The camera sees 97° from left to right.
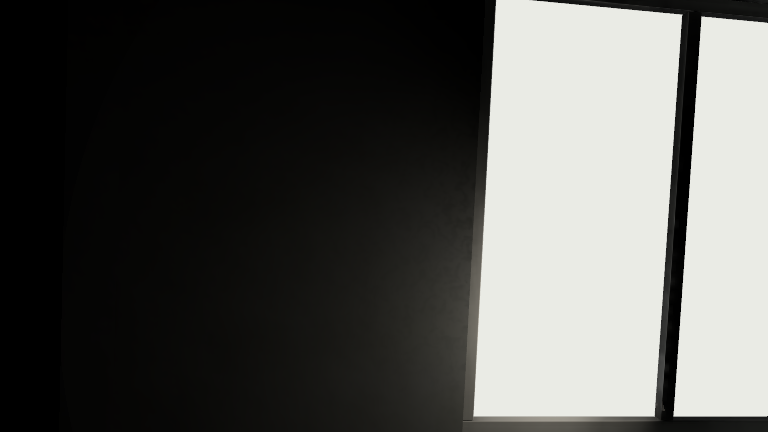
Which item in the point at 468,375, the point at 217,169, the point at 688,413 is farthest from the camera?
the point at 688,413

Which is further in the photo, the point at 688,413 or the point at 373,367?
the point at 688,413

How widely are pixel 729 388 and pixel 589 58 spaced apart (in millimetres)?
1039

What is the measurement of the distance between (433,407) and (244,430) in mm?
477

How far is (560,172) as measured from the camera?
941 mm

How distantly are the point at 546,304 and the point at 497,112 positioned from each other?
546 mm

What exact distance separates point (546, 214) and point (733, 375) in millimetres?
743

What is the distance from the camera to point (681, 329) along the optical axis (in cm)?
98.2

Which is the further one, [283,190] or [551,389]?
[551,389]

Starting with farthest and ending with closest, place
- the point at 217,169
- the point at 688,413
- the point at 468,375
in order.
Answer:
the point at 688,413, the point at 468,375, the point at 217,169

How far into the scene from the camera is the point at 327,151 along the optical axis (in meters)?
0.844

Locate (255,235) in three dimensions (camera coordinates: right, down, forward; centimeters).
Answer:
(-31.4, 4.8, 83.7)

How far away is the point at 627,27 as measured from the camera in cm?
94.3

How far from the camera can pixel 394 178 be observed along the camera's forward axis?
0.858m

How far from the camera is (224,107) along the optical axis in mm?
822

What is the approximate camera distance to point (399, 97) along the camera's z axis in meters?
0.853

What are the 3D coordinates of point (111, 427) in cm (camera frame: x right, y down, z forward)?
(-65.8, 51.0, 82.5)

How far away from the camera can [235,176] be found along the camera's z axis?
2.720 feet

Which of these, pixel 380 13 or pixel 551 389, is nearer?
pixel 380 13

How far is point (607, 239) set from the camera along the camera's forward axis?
0.957 metres

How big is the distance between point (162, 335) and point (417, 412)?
661 mm

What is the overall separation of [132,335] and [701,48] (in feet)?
5.525

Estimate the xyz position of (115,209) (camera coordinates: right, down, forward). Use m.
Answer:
(-0.637, -0.015, 0.811)
